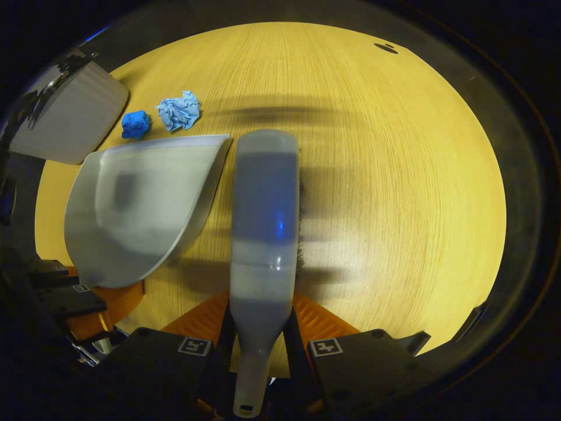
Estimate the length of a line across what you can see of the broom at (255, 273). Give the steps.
True size ≈ 3.7 cm
Endpoints: (229, 273), (294, 275)
Size in the image = √((294 - 229)² + (275 - 273)²) = 65 px
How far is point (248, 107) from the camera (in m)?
0.16
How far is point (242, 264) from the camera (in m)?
0.10
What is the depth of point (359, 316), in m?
0.13
